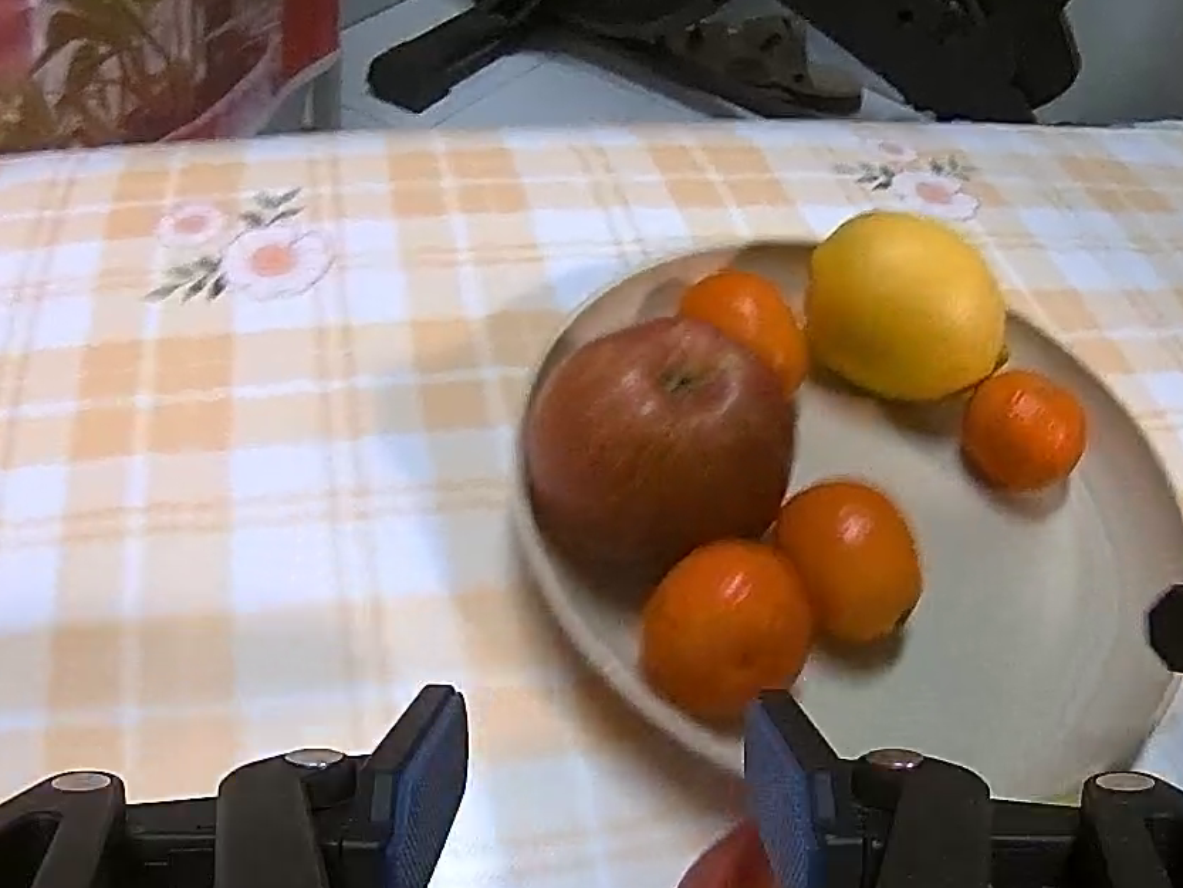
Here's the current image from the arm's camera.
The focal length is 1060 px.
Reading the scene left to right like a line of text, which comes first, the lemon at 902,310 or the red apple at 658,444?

the red apple

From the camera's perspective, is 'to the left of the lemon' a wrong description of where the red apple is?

no

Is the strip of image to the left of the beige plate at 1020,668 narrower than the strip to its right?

no

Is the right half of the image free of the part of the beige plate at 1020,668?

no

